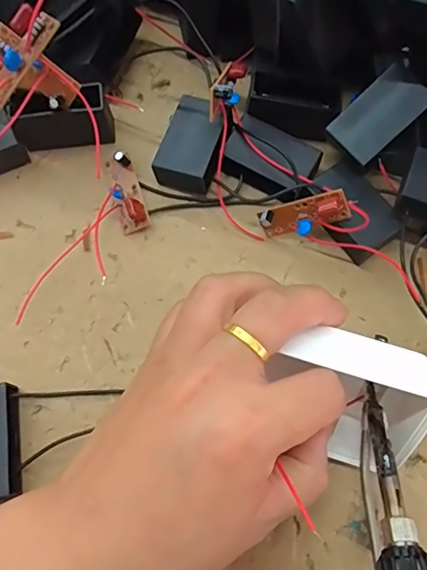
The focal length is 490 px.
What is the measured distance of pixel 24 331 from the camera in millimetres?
241

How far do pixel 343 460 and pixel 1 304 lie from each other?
0.179m

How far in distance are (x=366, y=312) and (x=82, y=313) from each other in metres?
0.141

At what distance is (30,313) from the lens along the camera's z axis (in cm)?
24.3

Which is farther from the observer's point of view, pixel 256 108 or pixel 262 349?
pixel 256 108

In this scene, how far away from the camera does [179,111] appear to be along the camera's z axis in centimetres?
26.2

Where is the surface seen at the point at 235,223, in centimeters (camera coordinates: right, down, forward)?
(1.2, -3.3, 25.9)

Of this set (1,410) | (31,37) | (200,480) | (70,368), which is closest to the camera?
(200,480)

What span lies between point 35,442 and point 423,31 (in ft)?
0.883

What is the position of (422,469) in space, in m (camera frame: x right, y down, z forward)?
(0.095, 0.083, 0.216)

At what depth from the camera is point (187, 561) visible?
150 mm

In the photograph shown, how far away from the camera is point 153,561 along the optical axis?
15.1 cm

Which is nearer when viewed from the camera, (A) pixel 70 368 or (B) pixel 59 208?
(A) pixel 70 368

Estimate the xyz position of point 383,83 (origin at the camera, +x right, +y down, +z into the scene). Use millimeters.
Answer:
(84, -100, 237)

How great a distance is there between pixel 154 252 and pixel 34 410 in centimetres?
9.4

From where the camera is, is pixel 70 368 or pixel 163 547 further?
pixel 70 368

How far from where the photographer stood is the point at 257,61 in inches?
10.75

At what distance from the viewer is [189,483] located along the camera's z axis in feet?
0.491

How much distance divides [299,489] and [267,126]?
0.602 feet

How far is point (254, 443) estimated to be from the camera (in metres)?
0.152

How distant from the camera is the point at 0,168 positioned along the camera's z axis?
0.876ft

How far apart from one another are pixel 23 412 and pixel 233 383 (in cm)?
11.9

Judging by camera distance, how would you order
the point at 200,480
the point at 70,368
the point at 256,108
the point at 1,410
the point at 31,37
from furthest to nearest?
the point at 256,108 > the point at 70,368 > the point at 1,410 > the point at 31,37 > the point at 200,480
